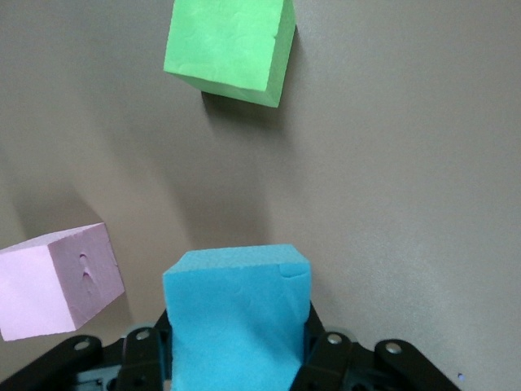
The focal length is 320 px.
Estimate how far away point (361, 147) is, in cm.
22.5
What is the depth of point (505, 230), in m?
0.220
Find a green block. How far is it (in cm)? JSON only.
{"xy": [229, 46], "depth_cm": 16.9}
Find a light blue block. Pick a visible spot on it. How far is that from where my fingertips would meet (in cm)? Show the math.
Where the fingertips would meet: at (243, 318), depth ≈ 16.4 cm
Light blue block: at (238, 300), depth ≈ 12.3 cm
Ahead = object depth − fingertip depth = 12.3 − 16.4 = -4.1 cm
Right of the fingertips ≈ 0.1 cm
Down from the fingertips ≈ -2.2 cm
Distance = √(ahead² + right² + down²) = √((-4.1)² + 0.1² + (-2.2)²) = 4.7 cm
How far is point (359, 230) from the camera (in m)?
0.234
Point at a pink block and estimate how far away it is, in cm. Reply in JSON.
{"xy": [60, 277], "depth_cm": 21.0}
